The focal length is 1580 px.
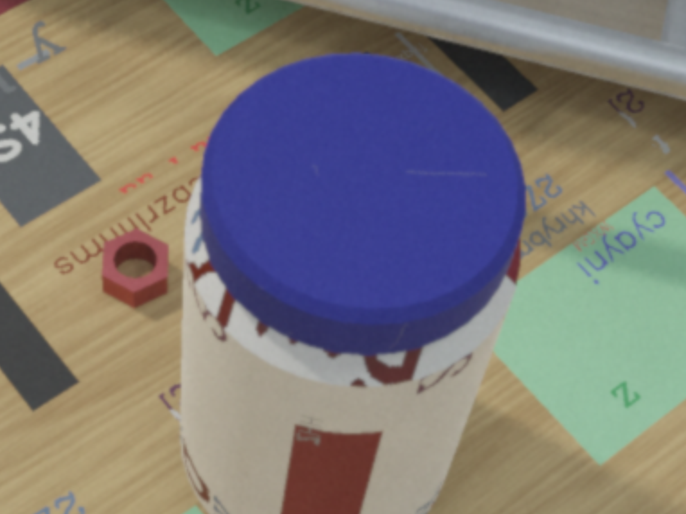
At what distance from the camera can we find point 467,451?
378 millimetres

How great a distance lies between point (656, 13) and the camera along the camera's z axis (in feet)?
1.295

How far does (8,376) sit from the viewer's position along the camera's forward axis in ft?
1.236

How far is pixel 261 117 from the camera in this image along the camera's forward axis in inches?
11.16

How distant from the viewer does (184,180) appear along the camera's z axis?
1.349 feet

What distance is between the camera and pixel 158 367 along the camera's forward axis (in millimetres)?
382

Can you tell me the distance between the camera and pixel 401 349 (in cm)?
27.5

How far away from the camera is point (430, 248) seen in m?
0.272

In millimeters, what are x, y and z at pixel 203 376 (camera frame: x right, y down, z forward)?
(-27, 23, 308)

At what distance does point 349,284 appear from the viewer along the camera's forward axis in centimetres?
26.7
